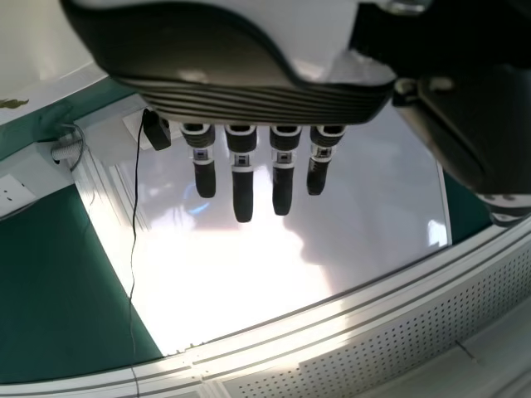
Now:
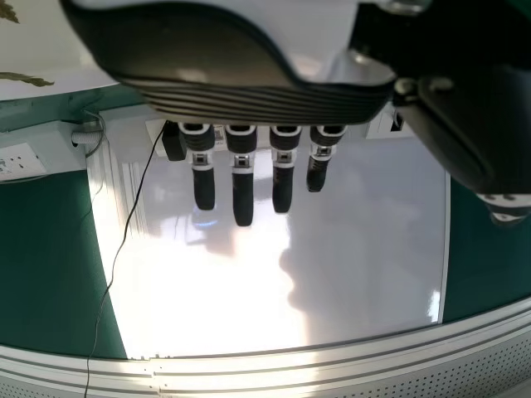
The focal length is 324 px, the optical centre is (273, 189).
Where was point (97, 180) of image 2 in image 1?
[88, 190]
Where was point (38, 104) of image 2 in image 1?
[10, 131]
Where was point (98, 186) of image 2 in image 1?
[90, 196]
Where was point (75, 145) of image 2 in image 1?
[57, 162]
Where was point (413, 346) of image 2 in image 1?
[430, 272]
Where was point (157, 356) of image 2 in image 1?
[191, 345]
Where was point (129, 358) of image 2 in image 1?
[165, 356]
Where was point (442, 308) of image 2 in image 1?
[449, 230]
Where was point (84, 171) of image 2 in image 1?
[72, 185]
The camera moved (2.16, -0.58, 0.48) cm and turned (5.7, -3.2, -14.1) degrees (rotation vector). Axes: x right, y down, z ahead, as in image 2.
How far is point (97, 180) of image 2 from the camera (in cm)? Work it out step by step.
Same point in image 1: (88, 190)
Lens distortion: too large to triangulate
Estimated depth ≈ 54.2 cm
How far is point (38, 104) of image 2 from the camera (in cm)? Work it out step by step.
Same point in image 1: (10, 131)
Lens distortion: too large to triangulate
Estimated depth ≈ 44.9 cm
